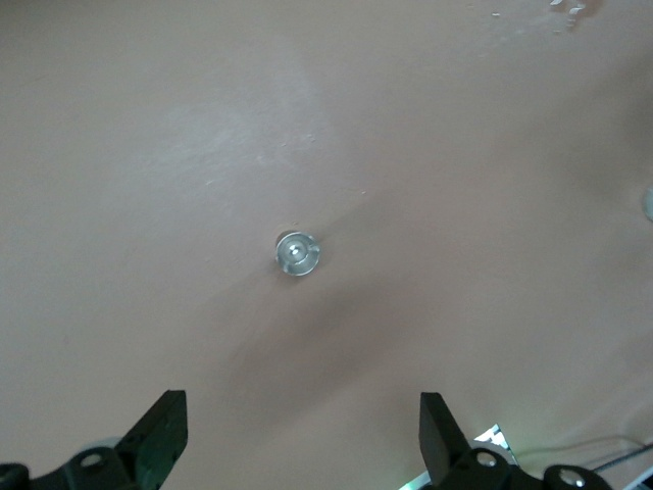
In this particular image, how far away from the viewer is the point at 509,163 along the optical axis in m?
0.596

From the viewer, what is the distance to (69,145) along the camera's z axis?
1.601 feet

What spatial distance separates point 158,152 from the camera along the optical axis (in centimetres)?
50.7

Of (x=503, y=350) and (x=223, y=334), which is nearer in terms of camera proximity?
(x=223, y=334)

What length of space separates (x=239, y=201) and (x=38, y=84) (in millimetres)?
274

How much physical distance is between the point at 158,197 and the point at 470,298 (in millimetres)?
473

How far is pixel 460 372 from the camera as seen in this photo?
0.620m

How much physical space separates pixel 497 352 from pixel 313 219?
1.192 ft

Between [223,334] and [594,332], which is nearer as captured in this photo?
[223,334]

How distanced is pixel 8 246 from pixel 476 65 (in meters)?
0.672

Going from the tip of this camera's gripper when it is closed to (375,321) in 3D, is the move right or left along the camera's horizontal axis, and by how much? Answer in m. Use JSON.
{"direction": "right", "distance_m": 0.078}

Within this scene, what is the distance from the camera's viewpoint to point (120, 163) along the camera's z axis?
501 millimetres

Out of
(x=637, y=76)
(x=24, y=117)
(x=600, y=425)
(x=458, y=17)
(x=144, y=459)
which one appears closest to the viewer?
(x=144, y=459)

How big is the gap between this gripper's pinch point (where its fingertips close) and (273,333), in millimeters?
406

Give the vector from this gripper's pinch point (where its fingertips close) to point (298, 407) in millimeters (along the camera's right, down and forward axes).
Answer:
(-36, 171, 415)

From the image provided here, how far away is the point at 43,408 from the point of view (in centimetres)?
51.7

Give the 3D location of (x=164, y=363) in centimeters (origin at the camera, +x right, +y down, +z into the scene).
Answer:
(-22.6, 15.7, 53.8)

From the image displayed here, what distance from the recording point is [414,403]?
2.009 feet

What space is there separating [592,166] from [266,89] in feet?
1.694

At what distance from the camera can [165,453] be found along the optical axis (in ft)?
0.434

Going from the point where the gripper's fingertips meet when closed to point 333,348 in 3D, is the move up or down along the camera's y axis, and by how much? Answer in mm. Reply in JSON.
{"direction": "down", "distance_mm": 83}

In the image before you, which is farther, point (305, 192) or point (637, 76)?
point (637, 76)

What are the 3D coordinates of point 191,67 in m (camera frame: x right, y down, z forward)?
(-0.178, -0.232, 0.503)

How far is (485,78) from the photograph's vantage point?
0.574 meters

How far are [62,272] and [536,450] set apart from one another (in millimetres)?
775

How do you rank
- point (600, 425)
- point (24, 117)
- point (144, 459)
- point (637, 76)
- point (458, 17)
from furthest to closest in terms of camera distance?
point (600, 425) > point (637, 76) > point (458, 17) > point (24, 117) > point (144, 459)

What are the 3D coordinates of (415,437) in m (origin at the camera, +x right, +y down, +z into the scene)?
(0.135, 0.296, 0.619)
